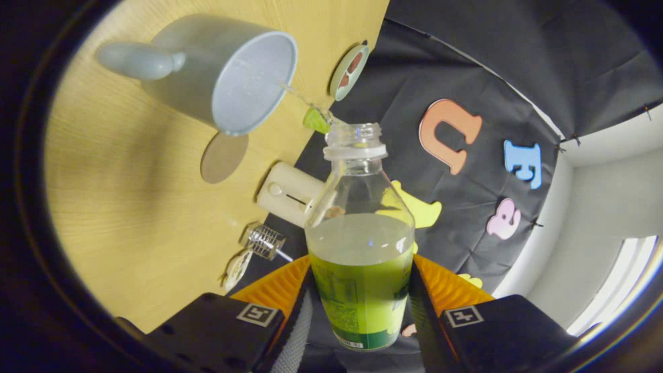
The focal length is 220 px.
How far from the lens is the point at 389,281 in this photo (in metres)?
0.103

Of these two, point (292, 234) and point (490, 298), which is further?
point (292, 234)

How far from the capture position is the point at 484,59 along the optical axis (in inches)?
25.59

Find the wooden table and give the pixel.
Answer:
(132,206)

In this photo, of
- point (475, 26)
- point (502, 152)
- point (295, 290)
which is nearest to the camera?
point (295, 290)

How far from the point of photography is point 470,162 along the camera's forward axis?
786mm

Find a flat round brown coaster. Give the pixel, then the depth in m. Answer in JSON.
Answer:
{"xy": [224, 157], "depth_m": 0.307}

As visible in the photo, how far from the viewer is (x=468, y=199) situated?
2.637ft

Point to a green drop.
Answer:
(316,120)

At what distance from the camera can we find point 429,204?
0.802 meters

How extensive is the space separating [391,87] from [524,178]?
2.903 feet

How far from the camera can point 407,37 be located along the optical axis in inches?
26.96

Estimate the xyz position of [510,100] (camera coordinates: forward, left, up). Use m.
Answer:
(0.723, -0.899, 0.495)

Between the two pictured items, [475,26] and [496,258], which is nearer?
[475,26]

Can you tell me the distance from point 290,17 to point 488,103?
97.1 cm

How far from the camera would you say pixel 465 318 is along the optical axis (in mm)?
59

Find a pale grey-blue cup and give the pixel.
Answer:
(226,69)

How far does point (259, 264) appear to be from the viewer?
2.568 feet

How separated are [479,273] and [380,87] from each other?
1154 millimetres

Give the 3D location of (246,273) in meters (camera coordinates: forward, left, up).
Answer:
(0.787, 0.371, -0.423)

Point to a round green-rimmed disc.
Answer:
(348,71)

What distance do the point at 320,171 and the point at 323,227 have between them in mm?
645
